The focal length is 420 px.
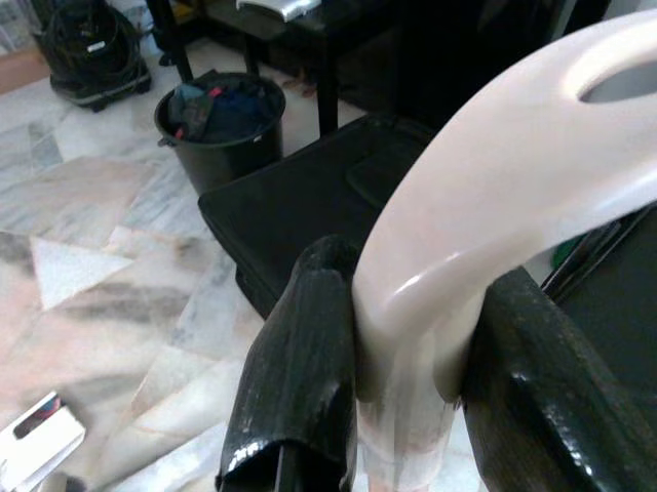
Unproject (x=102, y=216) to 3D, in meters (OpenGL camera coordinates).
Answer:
(-0.607, 0.064, -1.086)

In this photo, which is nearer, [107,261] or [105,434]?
[105,434]

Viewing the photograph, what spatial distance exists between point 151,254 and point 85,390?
12.96 inches

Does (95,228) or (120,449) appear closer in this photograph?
(120,449)

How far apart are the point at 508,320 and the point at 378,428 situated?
38 mm

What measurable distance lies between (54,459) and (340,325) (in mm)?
890

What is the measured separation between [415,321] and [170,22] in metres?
1.345

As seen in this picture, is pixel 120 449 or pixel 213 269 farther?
pixel 213 269

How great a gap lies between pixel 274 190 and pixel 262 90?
0.937 feet

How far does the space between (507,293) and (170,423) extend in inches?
33.18

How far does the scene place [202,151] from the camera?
836 mm

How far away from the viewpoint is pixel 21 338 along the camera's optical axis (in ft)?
2.888

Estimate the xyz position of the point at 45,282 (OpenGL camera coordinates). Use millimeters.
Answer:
(-674, -98, -966)

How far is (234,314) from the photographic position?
2.945 feet

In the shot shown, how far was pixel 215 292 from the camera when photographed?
3.056ft

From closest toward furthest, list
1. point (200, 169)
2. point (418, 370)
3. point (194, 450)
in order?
1. point (418, 370)
2. point (194, 450)
3. point (200, 169)

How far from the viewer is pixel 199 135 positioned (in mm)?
868

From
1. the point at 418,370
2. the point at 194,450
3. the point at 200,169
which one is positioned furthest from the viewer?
the point at 200,169

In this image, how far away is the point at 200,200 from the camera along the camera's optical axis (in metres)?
0.776

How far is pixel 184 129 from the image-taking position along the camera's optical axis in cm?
88.9

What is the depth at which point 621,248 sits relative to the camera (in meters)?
0.488

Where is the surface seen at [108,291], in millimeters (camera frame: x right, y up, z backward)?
(-513, -117, -945)

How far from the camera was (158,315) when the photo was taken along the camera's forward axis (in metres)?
0.904
